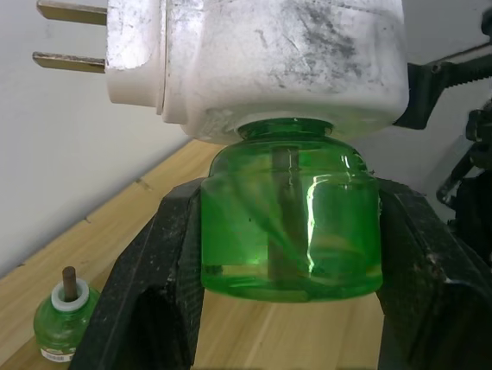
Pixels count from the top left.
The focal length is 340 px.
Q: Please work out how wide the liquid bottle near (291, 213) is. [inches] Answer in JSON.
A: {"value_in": 1.6}
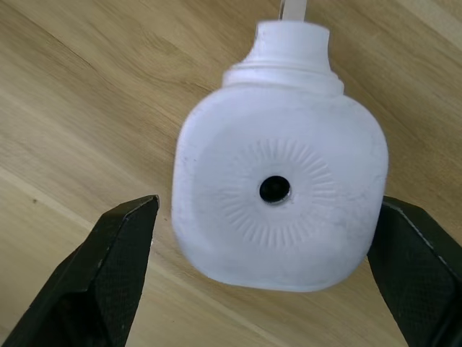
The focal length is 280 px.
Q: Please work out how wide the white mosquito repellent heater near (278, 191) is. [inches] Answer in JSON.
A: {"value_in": 2.2}
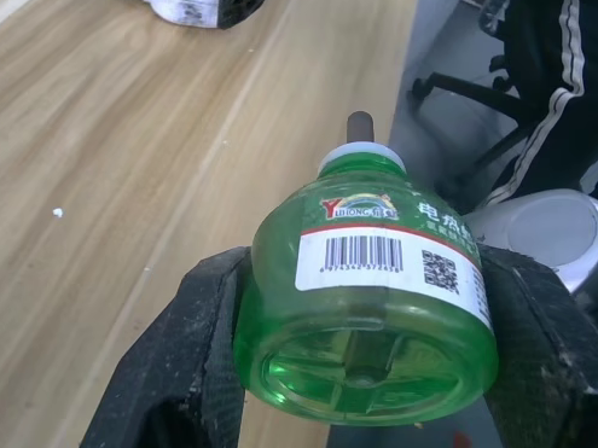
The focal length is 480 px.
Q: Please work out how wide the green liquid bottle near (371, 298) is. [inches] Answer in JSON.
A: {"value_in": 1.8}
